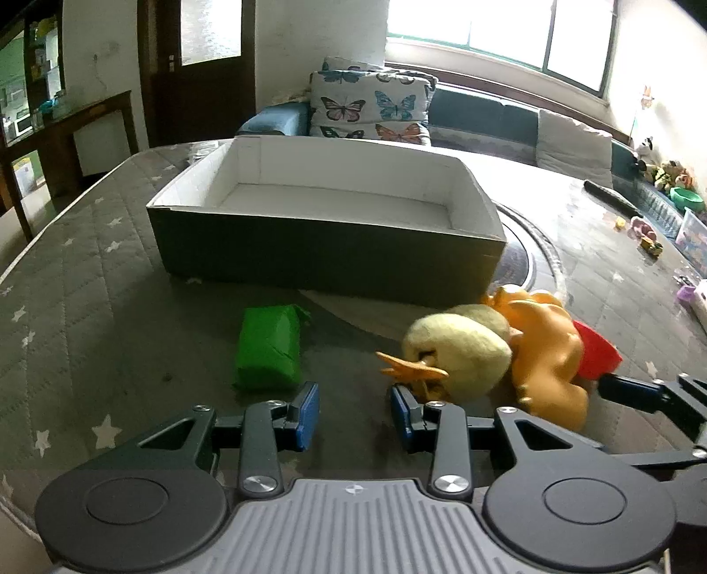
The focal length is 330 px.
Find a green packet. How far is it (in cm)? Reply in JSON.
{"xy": [268, 341], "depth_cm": 18.7}
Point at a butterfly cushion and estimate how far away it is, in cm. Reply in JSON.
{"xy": [354, 104], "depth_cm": 137.3}
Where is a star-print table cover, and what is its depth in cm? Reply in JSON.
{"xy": [111, 345], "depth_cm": 20.4}
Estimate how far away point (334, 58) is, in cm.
135.3
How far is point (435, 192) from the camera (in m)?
0.369
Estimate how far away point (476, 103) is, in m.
1.514
